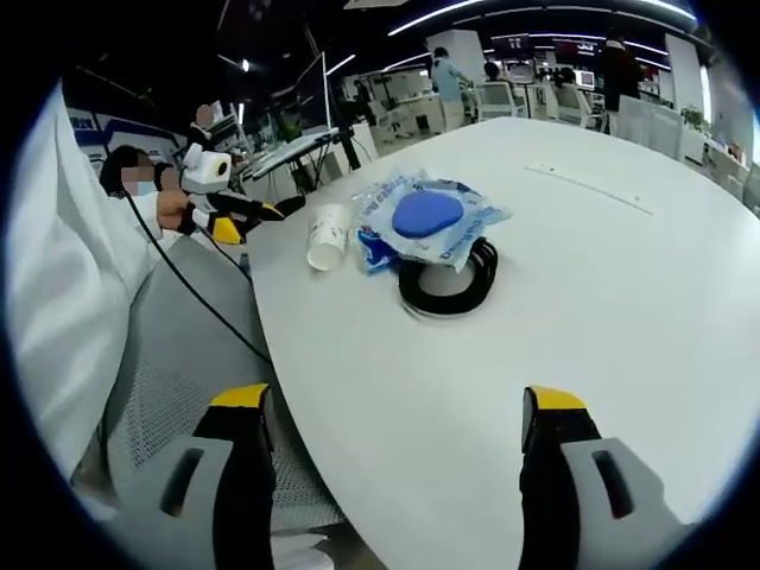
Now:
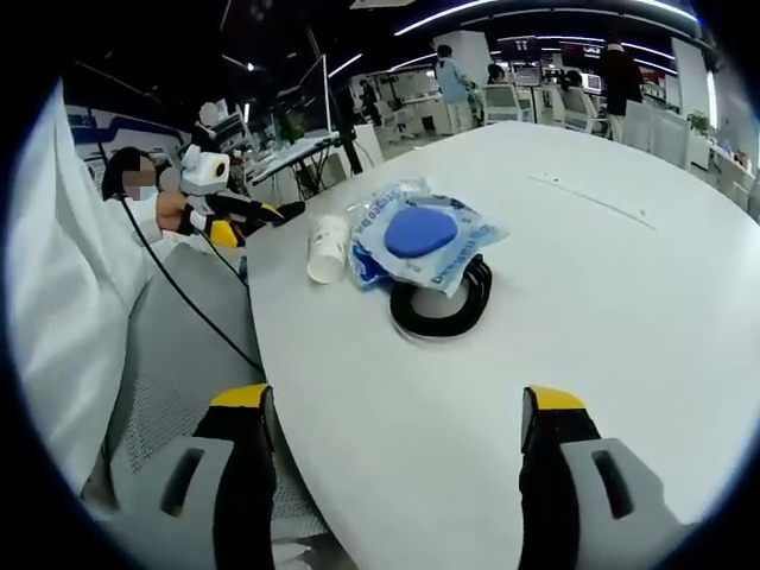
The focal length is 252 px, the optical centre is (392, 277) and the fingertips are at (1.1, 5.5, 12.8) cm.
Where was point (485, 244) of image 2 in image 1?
[490, 223]
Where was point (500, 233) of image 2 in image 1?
[504, 214]
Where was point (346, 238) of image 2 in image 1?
[346, 225]
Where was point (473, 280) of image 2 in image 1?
[478, 260]
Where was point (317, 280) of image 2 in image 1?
[318, 268]
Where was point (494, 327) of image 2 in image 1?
[500, 306]
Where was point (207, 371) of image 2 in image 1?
[210, 357]
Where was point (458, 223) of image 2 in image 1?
[465, 205]
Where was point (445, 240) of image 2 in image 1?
[452, 220]
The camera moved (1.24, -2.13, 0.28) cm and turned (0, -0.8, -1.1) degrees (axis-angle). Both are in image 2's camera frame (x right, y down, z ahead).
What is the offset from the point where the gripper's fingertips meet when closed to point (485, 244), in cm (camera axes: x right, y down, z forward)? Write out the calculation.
In image 1: (490, 223)
Lens distortion: too large to triangulate
Estimated depth ≈ 23.5 cm
Right of the camera ≈ 9.1 cm
Down from the camera ≈ -3.2 cm
Offset = (right, down, depth) − fingertips = (9.1, -3.2, 23.5) − (1.1, 5.5, 12.8) = (8.0, -8.7, 10.7) cm
Would the fingertips close on that exact spot? no
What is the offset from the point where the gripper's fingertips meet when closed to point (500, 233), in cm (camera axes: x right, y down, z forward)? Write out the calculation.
In image 1: (504, 214)
Lens distortion: too large to triangulate
Estimated depth ≈ 23.7 cm
Right of the camera ≈ 11.0 cm
Down from the camera ≈ -4.5 cm
Offset = (right, down, depth) − fingertips = (11.0, -4.5, 23.7) − (1.1, 5.5, 12.8) = (9.9, -10.0, 10.9) cm
Would the fingertips close on that exact spot? no
